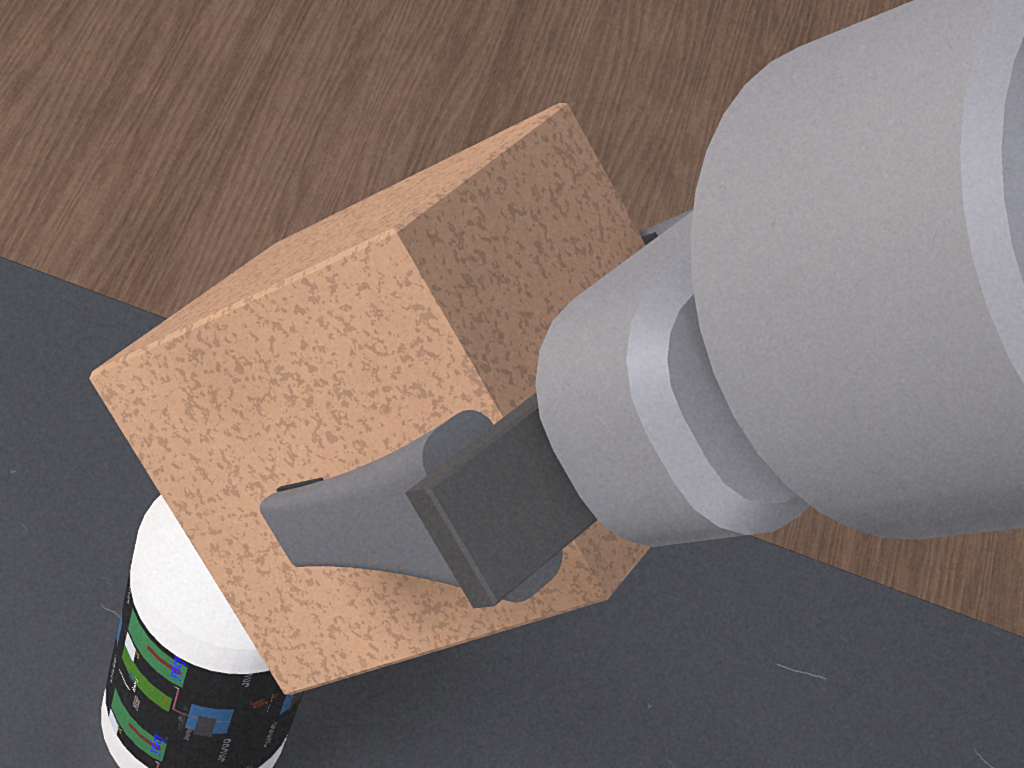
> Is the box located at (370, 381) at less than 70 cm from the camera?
Yes
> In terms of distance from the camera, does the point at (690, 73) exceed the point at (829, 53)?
Yes
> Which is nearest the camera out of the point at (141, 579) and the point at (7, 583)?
The point at (141, 579)
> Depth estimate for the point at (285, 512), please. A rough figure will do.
~32 cm
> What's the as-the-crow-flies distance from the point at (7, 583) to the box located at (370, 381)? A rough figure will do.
~40 cm
